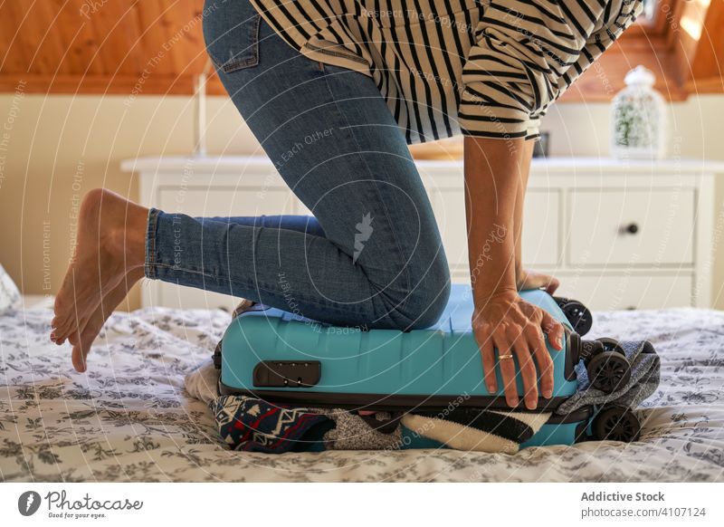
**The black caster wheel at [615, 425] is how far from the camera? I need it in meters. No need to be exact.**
~1.7 m

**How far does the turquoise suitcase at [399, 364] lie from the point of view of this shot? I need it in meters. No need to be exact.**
~1.6 m

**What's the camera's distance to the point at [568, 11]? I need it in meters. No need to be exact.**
~1.7 m

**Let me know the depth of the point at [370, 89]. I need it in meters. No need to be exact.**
~1.8 m

